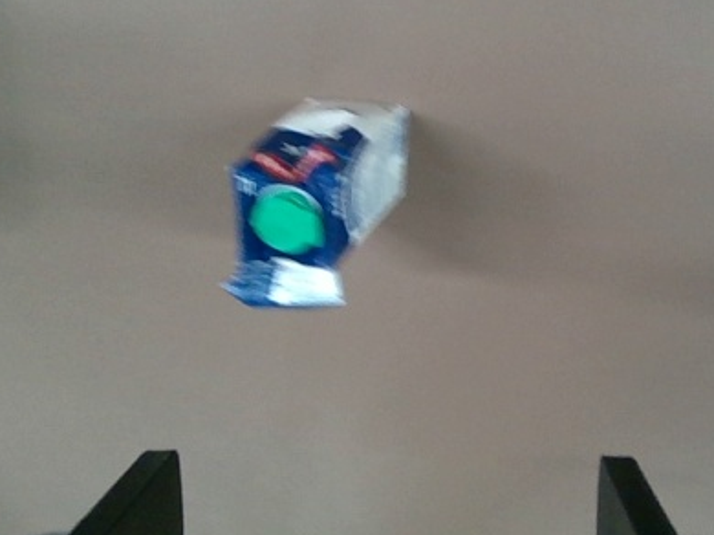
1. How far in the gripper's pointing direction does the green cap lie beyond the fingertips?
20.2 cm.
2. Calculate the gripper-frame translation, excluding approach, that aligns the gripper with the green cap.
Left by 6.7 cm; up by 3.4 cm.
